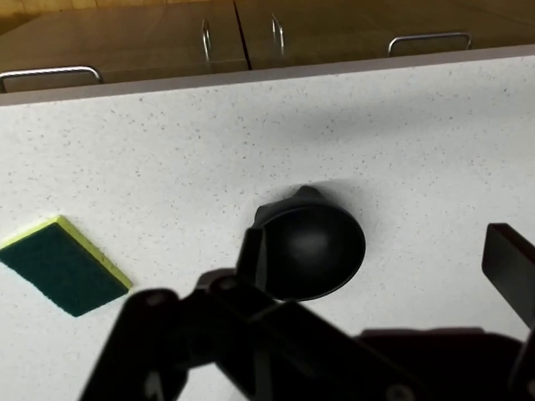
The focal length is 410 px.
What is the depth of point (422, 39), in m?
0.495
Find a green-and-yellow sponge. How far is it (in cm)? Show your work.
Pixel: (50, 255)
Endpoints: (25, 232), (101, 305)
Span in pixels = √((101 - 25)² + (305 - 232)²) = 105 px
Actual span ≈ 10.9 cm
Depth = focal length · actual span / span in pixels = 410 · 10.9 / 105 = 42.6 cm
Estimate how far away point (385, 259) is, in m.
0.500
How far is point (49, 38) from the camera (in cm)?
73.6
